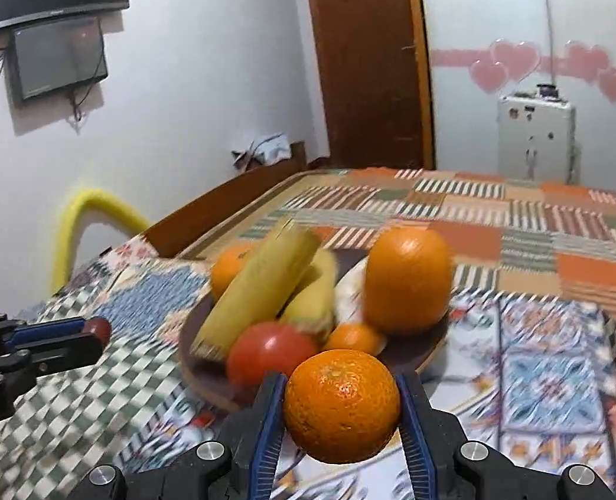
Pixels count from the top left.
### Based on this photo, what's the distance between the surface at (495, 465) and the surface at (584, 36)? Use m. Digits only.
2.18

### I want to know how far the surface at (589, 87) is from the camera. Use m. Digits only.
1.36

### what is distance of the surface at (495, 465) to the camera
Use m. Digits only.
0.06

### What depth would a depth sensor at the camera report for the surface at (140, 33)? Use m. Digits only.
1.34

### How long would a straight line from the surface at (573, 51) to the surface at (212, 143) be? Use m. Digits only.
2.01

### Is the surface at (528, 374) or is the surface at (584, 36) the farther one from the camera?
surface at (584, 36)

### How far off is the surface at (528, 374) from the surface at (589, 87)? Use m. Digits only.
2.02

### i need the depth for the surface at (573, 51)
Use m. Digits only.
1.33

